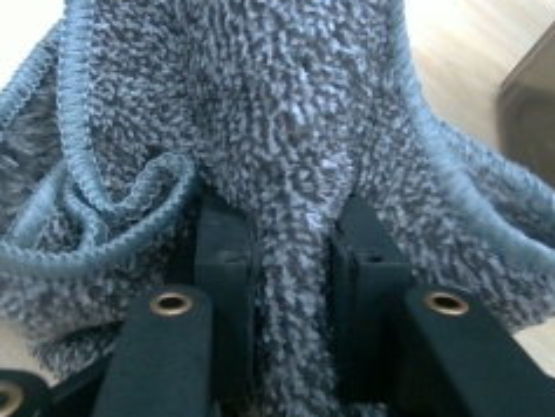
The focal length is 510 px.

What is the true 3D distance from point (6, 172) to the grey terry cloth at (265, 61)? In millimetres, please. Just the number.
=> 52
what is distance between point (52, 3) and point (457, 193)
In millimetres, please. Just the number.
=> 221
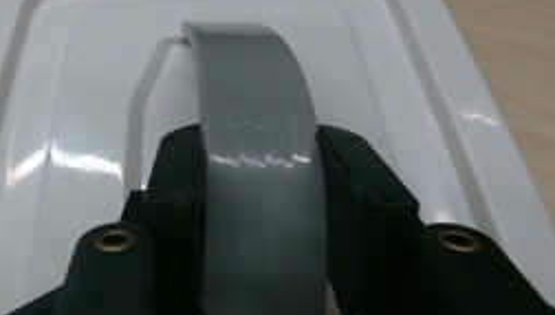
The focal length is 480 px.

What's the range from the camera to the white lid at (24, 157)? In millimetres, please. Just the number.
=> 190
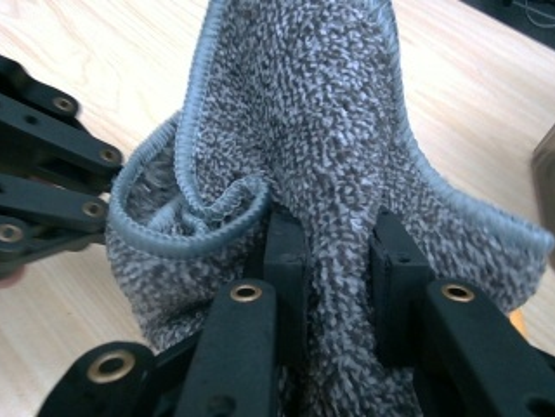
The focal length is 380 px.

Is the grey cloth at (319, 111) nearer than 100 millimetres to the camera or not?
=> yes
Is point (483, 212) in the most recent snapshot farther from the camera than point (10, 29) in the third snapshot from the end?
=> no
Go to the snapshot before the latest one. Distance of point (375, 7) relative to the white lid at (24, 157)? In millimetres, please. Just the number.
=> 181
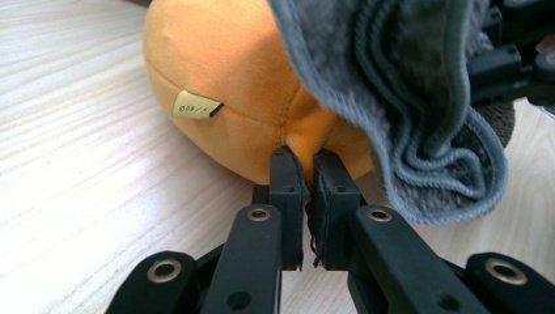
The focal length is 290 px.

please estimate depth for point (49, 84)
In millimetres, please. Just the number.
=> 173
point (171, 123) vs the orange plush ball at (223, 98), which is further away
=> point (171, 123)
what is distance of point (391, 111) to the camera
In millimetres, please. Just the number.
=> 102
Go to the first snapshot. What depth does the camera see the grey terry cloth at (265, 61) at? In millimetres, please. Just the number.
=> 83
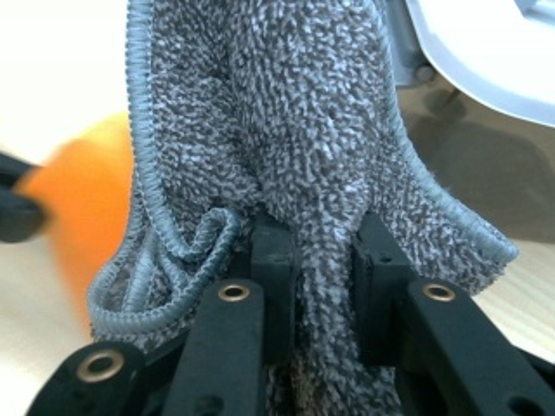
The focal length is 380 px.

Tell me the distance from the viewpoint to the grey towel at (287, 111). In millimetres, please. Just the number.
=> 85
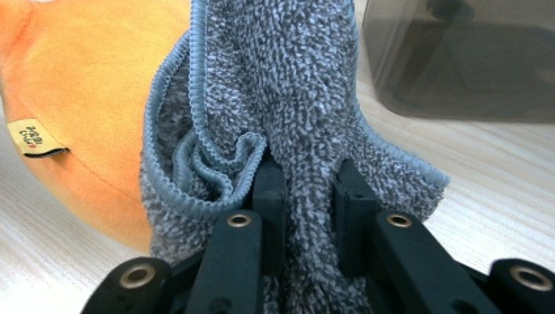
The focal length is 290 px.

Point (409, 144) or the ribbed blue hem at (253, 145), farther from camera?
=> point (409, 144)
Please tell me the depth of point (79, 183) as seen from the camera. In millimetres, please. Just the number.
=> 100
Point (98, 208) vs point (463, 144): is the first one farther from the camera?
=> no
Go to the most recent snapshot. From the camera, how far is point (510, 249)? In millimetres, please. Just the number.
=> 169
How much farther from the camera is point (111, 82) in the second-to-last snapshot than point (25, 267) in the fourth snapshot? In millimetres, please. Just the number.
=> 175
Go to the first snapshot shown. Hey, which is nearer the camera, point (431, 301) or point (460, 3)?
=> point (431, 301)
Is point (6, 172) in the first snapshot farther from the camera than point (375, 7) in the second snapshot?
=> no
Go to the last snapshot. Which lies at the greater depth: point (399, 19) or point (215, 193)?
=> point (399, 19)
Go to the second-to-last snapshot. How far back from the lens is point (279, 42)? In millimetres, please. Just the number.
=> 85
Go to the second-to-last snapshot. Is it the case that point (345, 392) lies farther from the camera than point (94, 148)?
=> no
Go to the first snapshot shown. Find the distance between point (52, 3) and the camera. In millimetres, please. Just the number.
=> 235
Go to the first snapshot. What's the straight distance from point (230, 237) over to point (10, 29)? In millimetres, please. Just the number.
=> 203
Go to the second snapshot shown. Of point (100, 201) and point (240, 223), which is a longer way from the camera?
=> point (100, 201)
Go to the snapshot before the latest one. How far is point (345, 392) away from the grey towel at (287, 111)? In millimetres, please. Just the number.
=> 60
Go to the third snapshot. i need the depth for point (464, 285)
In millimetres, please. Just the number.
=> 69
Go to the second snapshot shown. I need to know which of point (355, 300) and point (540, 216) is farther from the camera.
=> point (540, 216)
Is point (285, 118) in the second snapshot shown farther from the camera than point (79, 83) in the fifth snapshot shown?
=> no
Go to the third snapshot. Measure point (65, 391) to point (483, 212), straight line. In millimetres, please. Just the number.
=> 92
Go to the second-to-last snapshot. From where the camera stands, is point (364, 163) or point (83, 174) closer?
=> point (364, 163)
